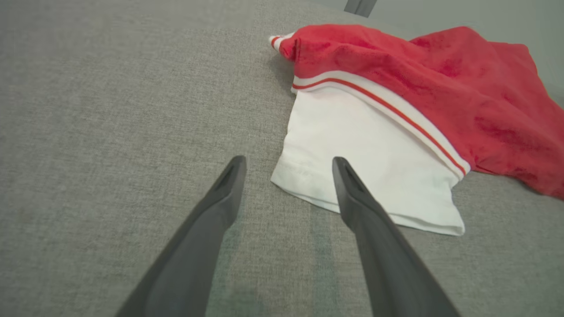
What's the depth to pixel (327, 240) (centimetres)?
about 12.3cm
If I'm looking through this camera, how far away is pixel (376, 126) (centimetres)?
about 16.5cm
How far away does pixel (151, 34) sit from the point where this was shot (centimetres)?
about 18.0cm
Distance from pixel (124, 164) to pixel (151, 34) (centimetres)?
about 12.6cm
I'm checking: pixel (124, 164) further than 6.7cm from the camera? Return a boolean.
true
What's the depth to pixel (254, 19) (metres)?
about 0.226m
